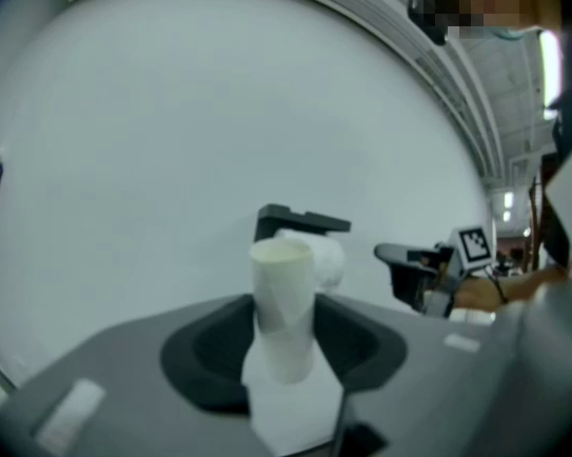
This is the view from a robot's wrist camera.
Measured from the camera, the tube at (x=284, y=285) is 8cm away.
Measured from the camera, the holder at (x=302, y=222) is 25cm away.
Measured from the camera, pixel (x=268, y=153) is 33cm away.
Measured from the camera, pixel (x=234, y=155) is 30cm away.
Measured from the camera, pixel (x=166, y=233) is 26cm away.
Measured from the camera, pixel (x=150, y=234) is 25cm away.
